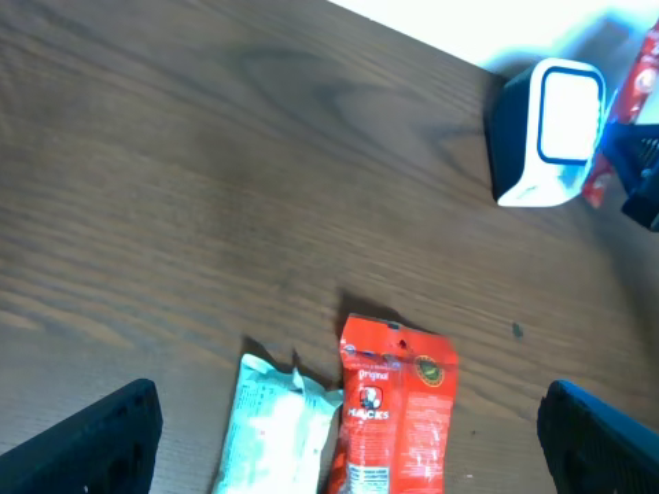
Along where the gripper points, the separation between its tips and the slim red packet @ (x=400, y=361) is 0.206 metres.
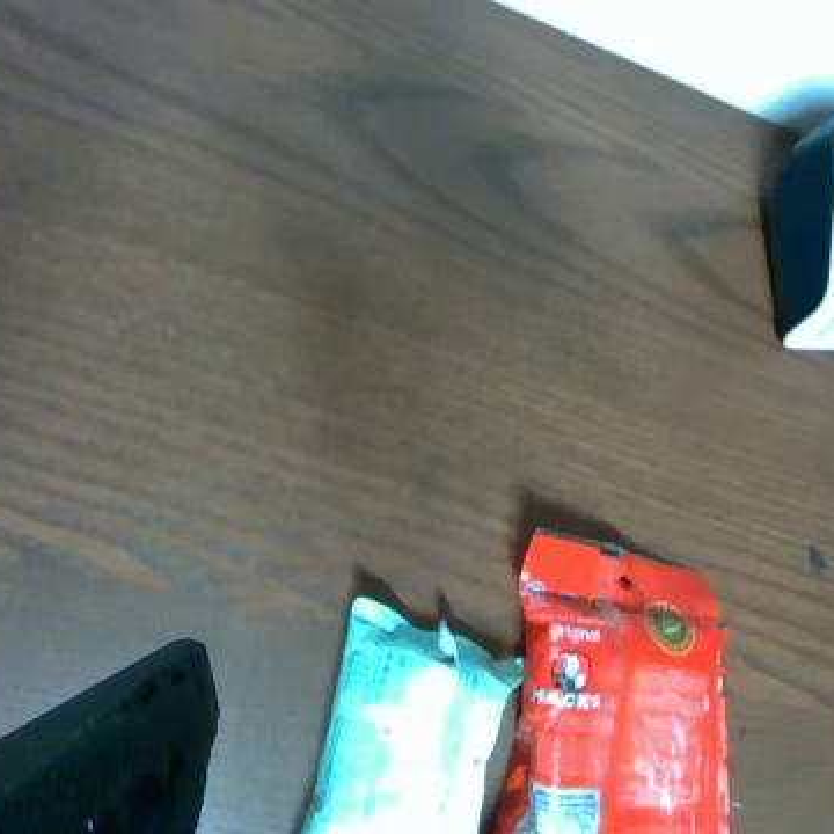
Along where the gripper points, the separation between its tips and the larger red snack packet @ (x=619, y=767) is 0.160 metres.
